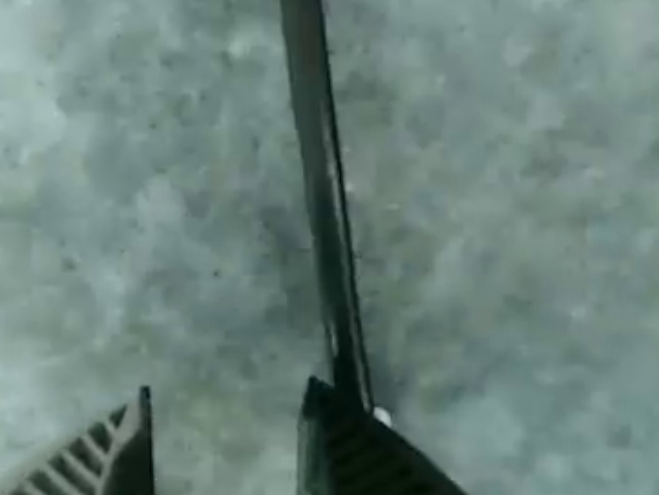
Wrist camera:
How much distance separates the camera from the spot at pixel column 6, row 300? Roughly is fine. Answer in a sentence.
The spot at pixel column 6, row 300 appears at a camera distance of 14 cm.
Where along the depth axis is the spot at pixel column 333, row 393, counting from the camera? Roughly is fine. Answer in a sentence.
Along the camera's viewing axis, the spot at pixel column 333, row 393 is 12 cm out.
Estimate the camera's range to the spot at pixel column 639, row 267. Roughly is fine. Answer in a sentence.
The range from the camera to the spot at pixel column 639, row 267 is 11 cm.
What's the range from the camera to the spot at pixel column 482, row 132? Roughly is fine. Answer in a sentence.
The photo places the spot at pixel column 482, row 132 at a depth of 11 cm.
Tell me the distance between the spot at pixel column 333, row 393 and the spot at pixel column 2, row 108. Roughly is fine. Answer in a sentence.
Going straight from the spot at pixel column 333, row 393 to the spot at pixel column 2, row 108 covers 7 cm.
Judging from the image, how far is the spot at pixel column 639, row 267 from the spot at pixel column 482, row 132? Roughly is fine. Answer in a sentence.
Going straight from the spot at pixel column 639, row 267 to the spot at pixel column 482, row 132 covers 3 cm.
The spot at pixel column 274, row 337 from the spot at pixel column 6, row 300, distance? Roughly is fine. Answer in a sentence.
From the spot at pixel column 274, row 337 to the spot at pixel column 6, row 300 it is 5 cm.
